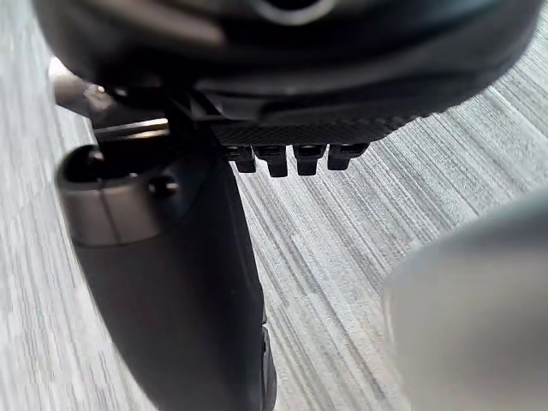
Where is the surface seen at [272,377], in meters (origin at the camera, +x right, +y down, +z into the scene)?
(-0.002, 0.062, 0.096)

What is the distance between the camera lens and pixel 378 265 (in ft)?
1.68

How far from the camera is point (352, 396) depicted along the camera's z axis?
1.553 ft

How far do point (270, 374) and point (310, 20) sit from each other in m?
0.10

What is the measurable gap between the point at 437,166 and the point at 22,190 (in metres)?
1.37

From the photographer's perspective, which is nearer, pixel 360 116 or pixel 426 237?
pixel 360 116

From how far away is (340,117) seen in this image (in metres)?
0.06

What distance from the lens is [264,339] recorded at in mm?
87

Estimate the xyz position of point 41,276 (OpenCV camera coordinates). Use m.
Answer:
(-0.773, 0.220, 0.836)

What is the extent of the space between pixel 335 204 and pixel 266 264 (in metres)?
0.20

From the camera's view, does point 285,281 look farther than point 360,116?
Yes

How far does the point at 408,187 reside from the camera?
526mm

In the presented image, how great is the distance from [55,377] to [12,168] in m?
0.84

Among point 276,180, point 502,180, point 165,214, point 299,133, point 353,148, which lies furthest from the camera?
point 276,180

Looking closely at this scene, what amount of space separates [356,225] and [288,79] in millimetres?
522

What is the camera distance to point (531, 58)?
1.647 ft

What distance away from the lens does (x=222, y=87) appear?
2.03 inches

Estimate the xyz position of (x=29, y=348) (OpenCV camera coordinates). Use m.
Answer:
(-0.779, 0.435, 0.790)

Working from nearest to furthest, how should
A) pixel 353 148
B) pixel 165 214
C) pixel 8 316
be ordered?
pixel 165 214 → pixel 353 148 → pixel 8 316

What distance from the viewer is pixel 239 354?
66 millimetres

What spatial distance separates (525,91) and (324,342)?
62.6 cm

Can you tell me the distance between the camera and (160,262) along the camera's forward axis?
5.0 centimetres

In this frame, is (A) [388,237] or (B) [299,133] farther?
(A) [388,237]
